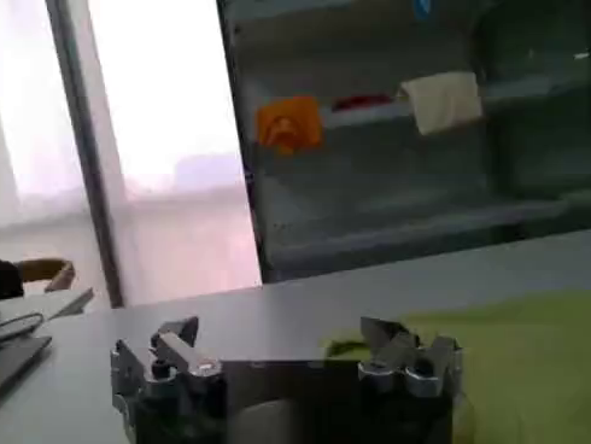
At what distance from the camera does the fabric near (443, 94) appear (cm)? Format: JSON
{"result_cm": 112.7}
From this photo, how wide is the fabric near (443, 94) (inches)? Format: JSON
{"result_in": 7.6}
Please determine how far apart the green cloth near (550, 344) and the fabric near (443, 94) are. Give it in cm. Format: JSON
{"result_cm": 97.8}
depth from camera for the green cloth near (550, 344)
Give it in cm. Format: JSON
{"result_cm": 32.3}
